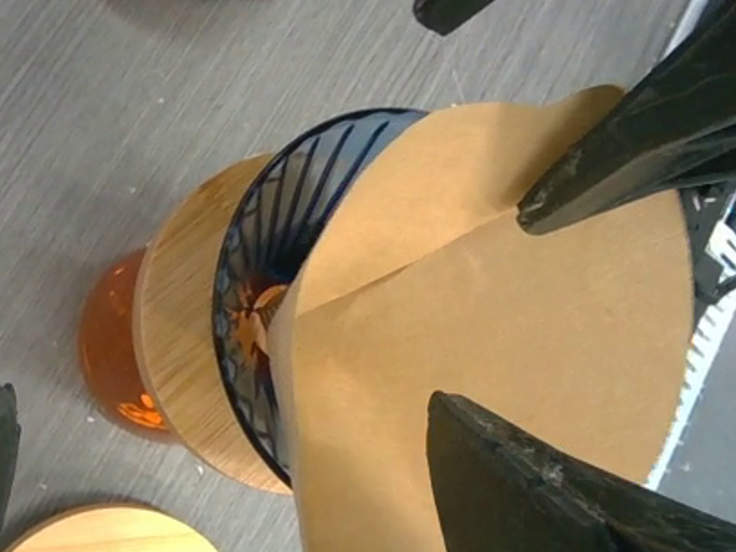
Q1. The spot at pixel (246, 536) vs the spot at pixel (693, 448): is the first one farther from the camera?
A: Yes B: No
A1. B

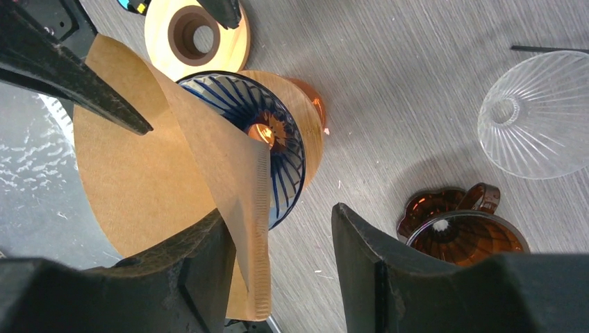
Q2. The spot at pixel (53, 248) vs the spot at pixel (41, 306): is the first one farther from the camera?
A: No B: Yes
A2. B

